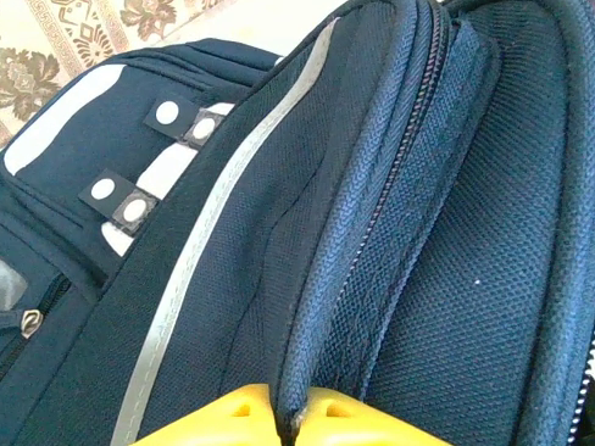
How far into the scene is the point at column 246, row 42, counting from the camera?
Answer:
Roughly 45.9 cm.
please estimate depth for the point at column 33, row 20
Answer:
Roughly 38.6 cm.
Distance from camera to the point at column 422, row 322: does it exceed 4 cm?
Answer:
Yes.
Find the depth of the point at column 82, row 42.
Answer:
Roughly 42.9 cm.
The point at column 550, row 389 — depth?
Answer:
Roughly 7.9 cm.
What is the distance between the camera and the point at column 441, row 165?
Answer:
Roughly 10.1 cm.
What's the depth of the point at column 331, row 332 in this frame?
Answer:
Roughly 9.1 cm.
